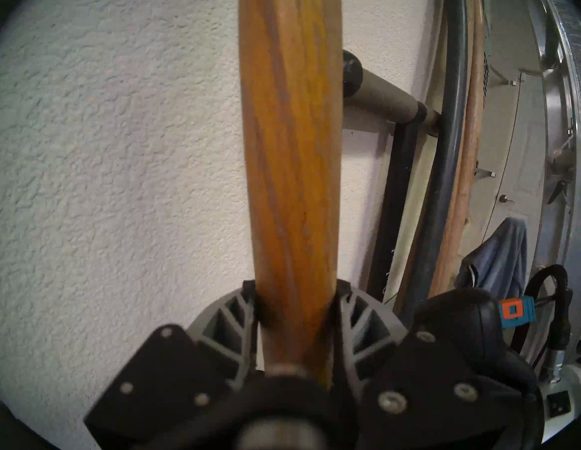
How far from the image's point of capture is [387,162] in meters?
0.33

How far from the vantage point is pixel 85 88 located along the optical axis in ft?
0.30

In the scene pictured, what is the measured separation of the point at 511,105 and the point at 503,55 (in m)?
0.45

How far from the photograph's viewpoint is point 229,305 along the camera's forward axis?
10.0 centimetres

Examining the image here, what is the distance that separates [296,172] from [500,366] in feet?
0.39

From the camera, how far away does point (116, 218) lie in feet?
0.40

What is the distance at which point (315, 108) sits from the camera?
7.6 centimetres

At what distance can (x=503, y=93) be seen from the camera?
1.71 meters

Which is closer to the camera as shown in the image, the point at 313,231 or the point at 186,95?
the point at 313,231

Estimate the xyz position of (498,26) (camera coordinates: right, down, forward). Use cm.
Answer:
(180.8, -174.1, 148.2)

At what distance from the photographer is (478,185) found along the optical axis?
199.0 centimetres

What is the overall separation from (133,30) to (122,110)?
40 mm

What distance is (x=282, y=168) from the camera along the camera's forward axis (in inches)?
3.16

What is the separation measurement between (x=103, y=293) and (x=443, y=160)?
37.3 cm

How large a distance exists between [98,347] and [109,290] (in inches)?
1.63

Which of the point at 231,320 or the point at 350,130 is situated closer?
the point at 231,320

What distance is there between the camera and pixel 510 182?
1.86m

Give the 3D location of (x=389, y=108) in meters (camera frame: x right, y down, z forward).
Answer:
(0.091, -0.108, 0.210)

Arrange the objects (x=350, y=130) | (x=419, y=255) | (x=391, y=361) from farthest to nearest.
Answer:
(x=419, y=255) > (x=350, y=130) > (x=391, y=361)

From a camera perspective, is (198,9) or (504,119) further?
(504,119)

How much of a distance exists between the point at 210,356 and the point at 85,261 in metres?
0.10

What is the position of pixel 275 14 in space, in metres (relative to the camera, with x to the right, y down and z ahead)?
(-0.005, -0.064, 0.065)

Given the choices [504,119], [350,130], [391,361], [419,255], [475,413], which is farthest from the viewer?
[504,119]
